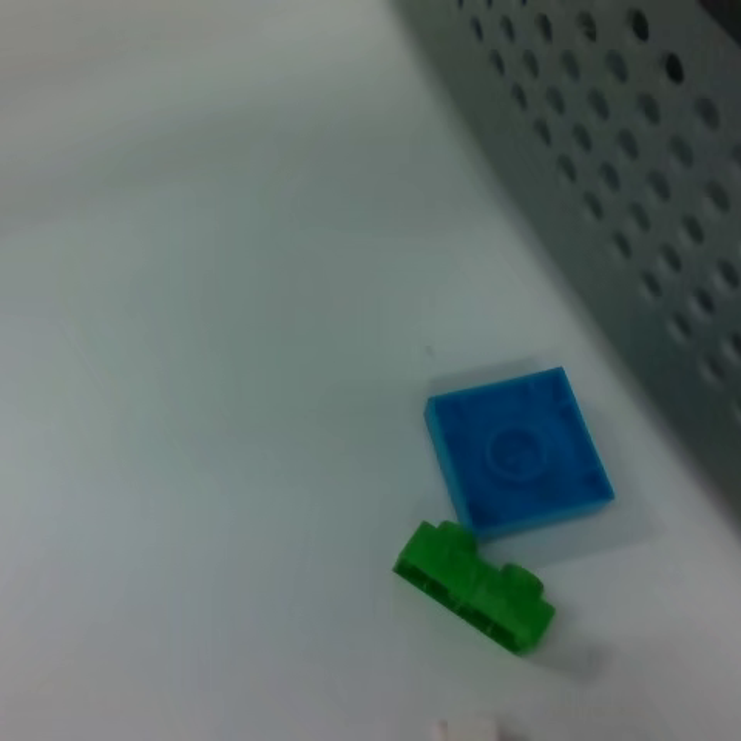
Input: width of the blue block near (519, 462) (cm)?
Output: 3.4 centimeters
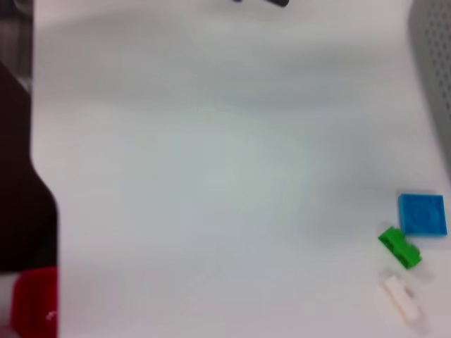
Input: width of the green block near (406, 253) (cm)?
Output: 1.4 centimeters
